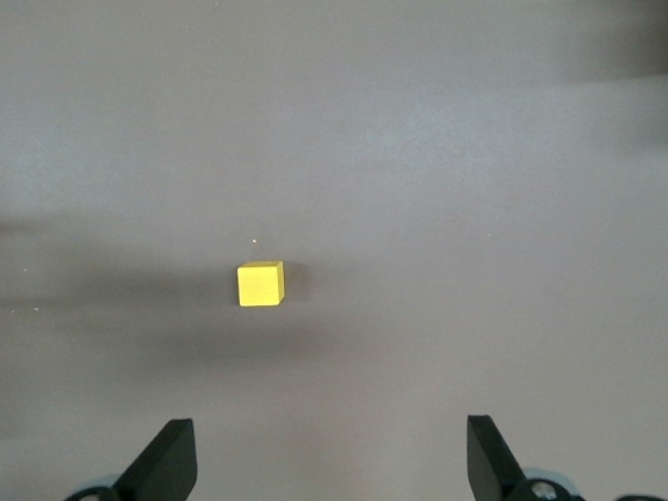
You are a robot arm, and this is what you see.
Estimate how far from the lens the yellow block is. Answer: Roughly 56.3 centimetres
How about the yellow block, does it exceed 8.5 centimetres across? Answer: No
